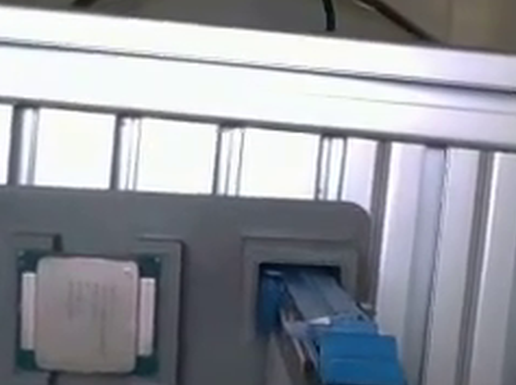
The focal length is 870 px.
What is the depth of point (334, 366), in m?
0.19
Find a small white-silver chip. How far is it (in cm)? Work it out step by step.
Position in the image: (86, 294)
Edge pixels: (83, 373), (88, 257)
Apparent span = √((88 − 83)² + (373 − 257)²) = 116 px
Physical span ≈ 4.2 cm
Distance from the camera = focal length × physical span / apparent span = 870 × 4.2 / 116 = 31.5 cm
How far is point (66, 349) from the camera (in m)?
0.32
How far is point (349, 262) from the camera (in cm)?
32.6
